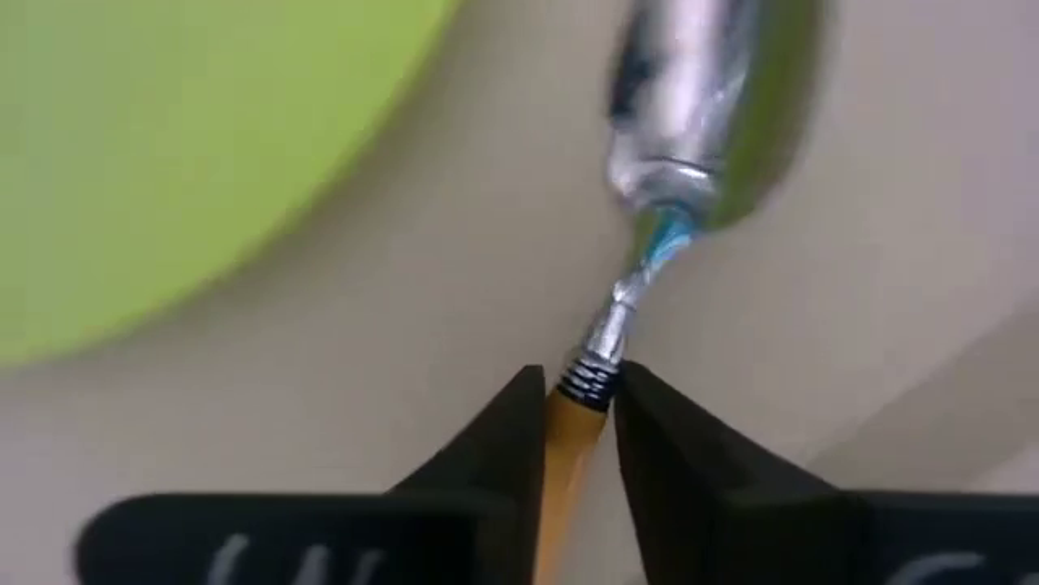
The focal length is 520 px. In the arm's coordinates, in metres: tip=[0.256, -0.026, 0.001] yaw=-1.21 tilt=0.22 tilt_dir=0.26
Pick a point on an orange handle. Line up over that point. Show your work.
Orange handle: at (575, 423)
Spot straight below the gripper: (573, 383)
Error right in the image ≈ 0.000 m
Error up in the image ≈ -0.004 m
Image right, in the arm's axes = (cos(yaw), sin(yaw)) = (cos(-1.21), sin(-1.21)) = (0.353, -0.936)
Image up, in the arm's axes = (-sin(yaw), cos(yaw)) = (0.936, 0.353)
Move = error right × image right + error up × image up = 0.000 × (0.353, -0.936) + (-0.004) × (0.936, 0.353) = (-0.004, -0.001) m
Goal = tip + move = (0.256, -0.026) + (-0.004, -0.001) = (0.252, -0.027) m
Distance to move = √((-0.004)² + (-0.001)²) = 0.004 m
Already lined up (within 0.02 m)? 0.004 < 0.02, so yes
